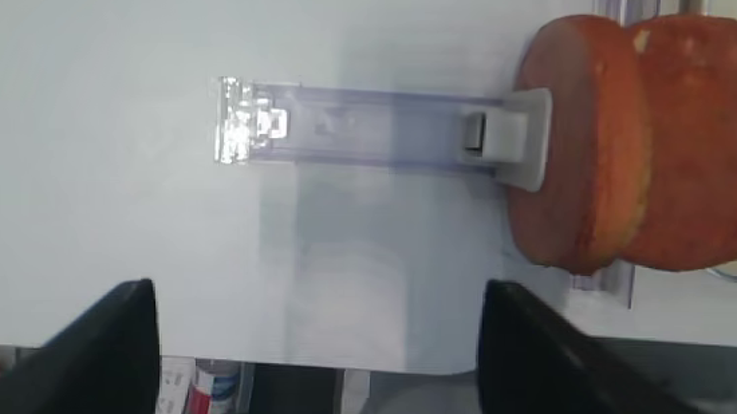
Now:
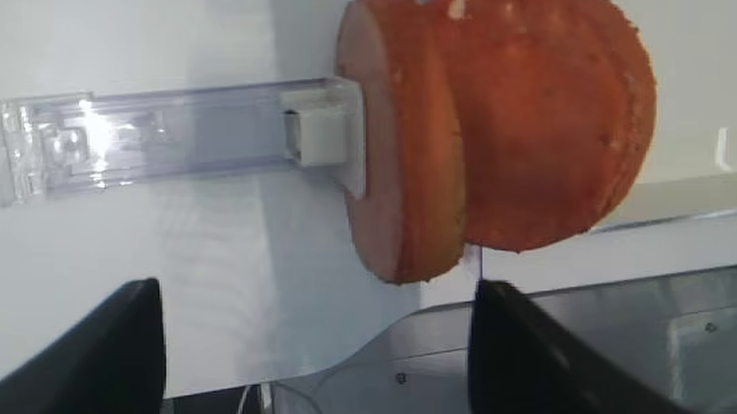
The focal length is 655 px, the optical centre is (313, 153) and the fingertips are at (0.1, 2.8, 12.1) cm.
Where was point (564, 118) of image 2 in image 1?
out of view
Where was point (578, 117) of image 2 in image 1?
out of view
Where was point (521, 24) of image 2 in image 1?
[701, 58]
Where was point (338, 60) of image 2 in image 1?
[519, 81]
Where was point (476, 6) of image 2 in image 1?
[657, 41]
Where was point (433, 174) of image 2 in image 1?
[625, 154]
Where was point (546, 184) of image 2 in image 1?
[714, 204]
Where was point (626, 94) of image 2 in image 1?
out of view
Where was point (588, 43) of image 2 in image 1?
out of view
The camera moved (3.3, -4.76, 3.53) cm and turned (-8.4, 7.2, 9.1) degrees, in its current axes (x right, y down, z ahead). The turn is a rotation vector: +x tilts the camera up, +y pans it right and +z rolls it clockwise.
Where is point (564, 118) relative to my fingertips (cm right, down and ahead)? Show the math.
Same point in image 1: out of view, so can't triangulate
Depth ≈ 20.2 cm
Right of the camera = (x - centre x) · depth / focal length = (564 - 313) · 20.2 / 655 = 7.7 cm
Down from the camera = (y - centre y) · depth / focal length = (118 - 153) · 20.2 / 655 = -1.1 cm
From the fingertips = (right, down, depth) - fingertips = (7.7, -1.1, 20.2) - (0.1, 2.8, 12.1) = (7.6, -3.9, 8.1) cm
Between the fingers? no
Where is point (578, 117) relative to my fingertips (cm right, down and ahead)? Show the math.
Same point in image 1: out of view, so can't triangulate
Depth ≈ 19.9 cm
Right of the camera = (x - centre x) · depth / focal length = (578 - 313) · 19.9 / 655 = 8.1 cm
Down from the camera = (y - centre y) · depth / focal length = (117 - 153) · 19.9 / 655 = -1.1 cm
From the fingertips = (right, down, depth) - fingertips = (8.1, -1.1, 19.9) - (0.1, 2.8, 12.1) = (8.0, -3.9, 7.8) cm
Between the fingers? no
